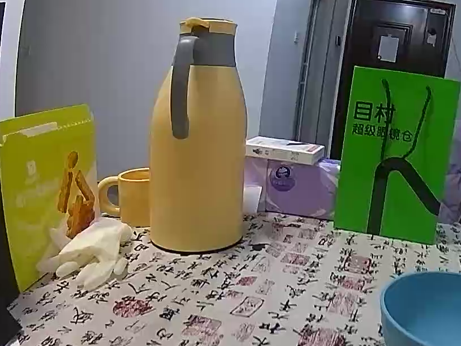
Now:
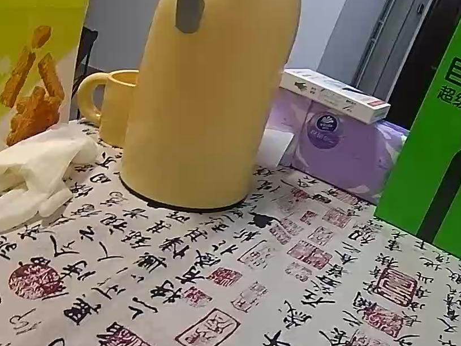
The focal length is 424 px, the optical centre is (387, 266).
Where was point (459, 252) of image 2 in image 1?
[400, 236]
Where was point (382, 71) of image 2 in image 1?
[318, 107]
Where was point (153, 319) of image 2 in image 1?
[214, 309]
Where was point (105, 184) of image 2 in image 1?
[146, 250]
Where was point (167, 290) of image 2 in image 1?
[215, 295]
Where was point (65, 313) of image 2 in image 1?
[161, 316]
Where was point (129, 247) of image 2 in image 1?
[181, 279]
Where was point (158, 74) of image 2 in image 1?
[168, 168]
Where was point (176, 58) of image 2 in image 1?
[177, 155]
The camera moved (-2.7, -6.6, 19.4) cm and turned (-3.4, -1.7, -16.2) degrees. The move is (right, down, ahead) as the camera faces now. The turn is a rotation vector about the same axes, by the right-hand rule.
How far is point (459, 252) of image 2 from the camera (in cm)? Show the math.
Match in image 1: (400, 236)
Lens distortion: small
Without the rotation = (400, 236) rotated by (3.4, 1.7, 16.2) degrees = (424, 217)
Disparity in x = 424 − 459 = -35 px
Pixels from centre = 424 − 387 = 37 px
Depth = (focal length × move right − pixels from centre × move ahead) ÷ disparity = (424 × (-2.7) − 37 × 19.4) ÷ (-35) = (-1144.8 − 717.8) ÷ (-35) = -1862.6 ÷ (-35) = 53.2 cm
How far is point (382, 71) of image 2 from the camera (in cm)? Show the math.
Match in image 1: (318, 107)
Lens distortion: too large to triangulate
Estimated depth ≈ 407.1 cm
